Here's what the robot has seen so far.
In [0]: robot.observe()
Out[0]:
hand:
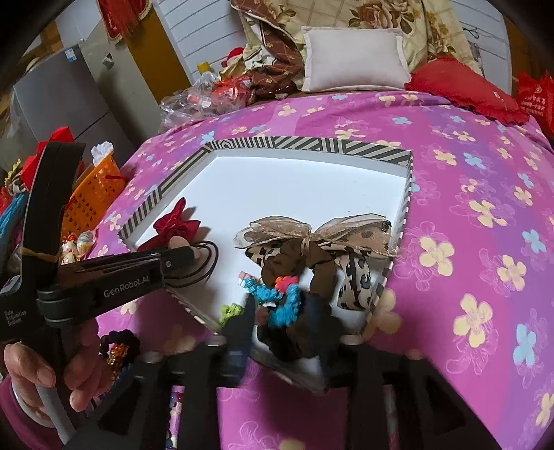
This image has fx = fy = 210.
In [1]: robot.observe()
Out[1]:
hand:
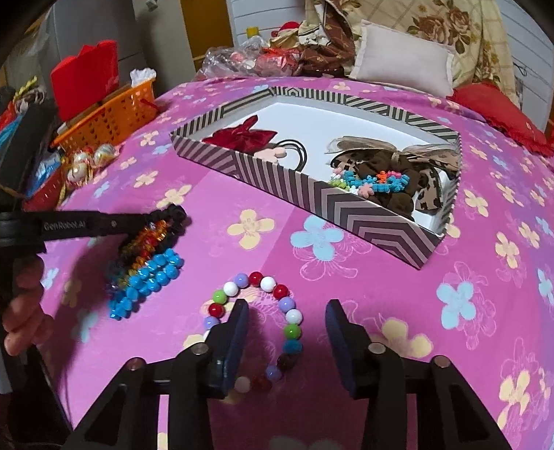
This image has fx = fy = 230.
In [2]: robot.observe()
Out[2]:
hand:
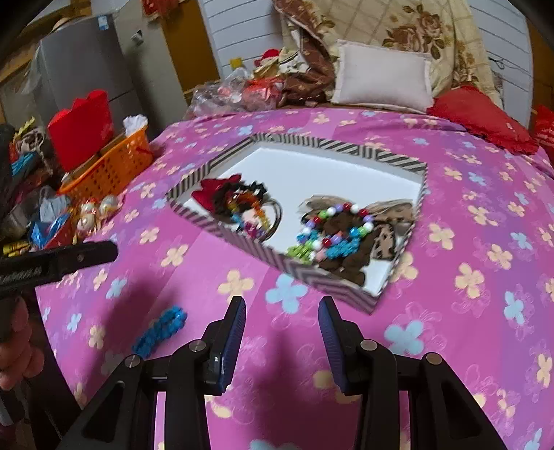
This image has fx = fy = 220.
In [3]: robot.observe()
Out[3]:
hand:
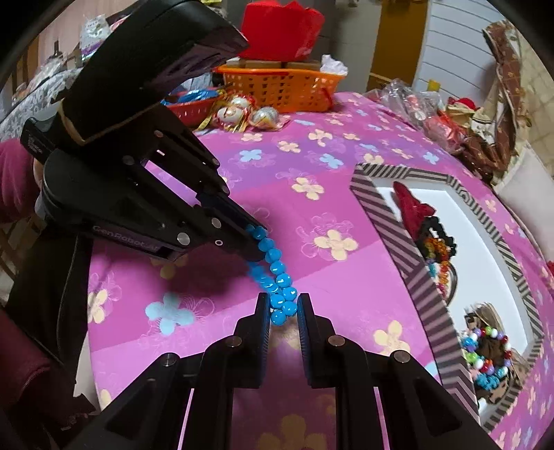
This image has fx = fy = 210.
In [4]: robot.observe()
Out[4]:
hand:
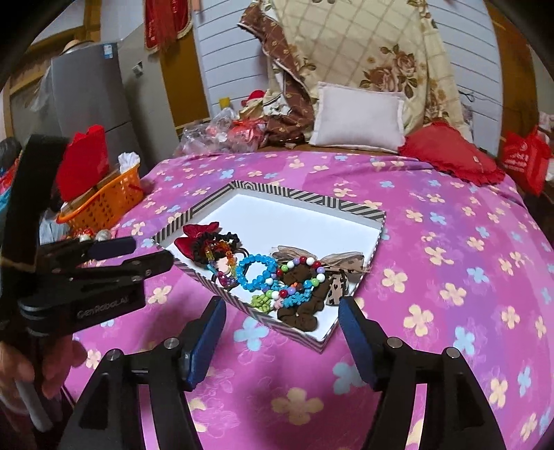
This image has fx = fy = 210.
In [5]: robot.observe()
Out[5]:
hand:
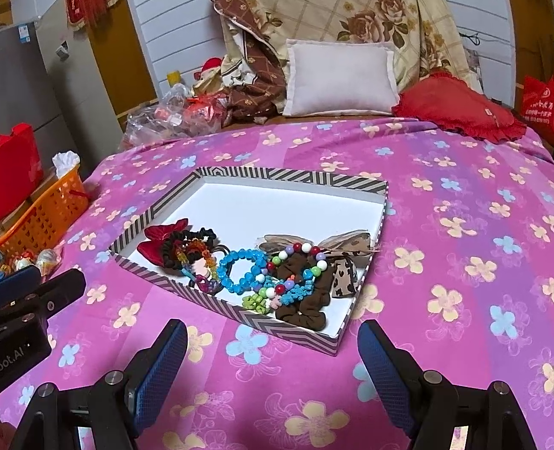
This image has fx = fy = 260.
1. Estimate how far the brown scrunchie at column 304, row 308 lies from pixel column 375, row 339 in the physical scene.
4.8 in
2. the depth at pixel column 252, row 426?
6.2 in
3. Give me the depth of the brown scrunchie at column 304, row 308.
8.4 in
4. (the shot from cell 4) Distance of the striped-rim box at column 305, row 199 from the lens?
14.9 in
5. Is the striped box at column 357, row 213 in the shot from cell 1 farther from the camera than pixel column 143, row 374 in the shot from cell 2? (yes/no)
Yes
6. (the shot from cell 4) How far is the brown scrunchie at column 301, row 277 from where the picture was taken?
9.6 in
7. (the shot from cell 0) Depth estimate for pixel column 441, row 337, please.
4.2 in
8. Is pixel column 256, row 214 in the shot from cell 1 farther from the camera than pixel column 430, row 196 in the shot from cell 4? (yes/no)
No
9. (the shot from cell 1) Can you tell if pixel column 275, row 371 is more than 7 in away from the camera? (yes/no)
No
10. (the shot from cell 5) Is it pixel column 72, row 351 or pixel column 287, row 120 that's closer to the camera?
Pixel column 72, row 351
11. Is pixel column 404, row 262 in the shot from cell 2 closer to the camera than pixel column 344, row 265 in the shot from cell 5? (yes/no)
Yes
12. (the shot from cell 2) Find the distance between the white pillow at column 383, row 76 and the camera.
26.1 in
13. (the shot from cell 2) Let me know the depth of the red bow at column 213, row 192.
11.6 in
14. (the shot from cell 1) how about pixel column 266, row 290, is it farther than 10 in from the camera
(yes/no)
No
